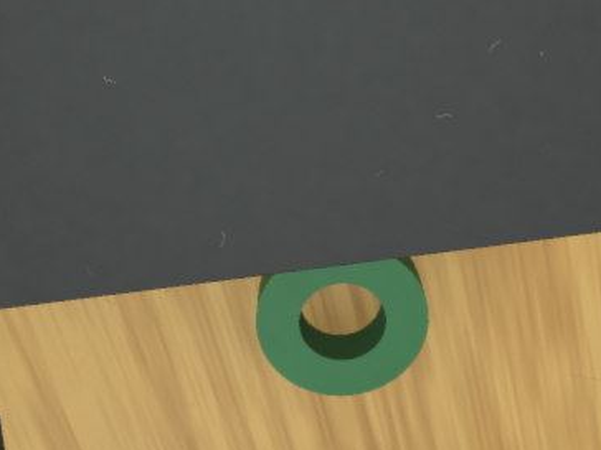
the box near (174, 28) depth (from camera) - 18.9 centimetres
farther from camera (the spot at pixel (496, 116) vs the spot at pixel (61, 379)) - the spot at pixel (61, 379)
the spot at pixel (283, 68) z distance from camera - 19.2 centimetres
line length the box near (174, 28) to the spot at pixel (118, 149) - 3.2 centimetres
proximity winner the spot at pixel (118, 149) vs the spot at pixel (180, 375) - the spot at pixel (118, 149)
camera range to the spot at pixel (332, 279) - 30.1 centimetres
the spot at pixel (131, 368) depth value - 33.7 centimetres
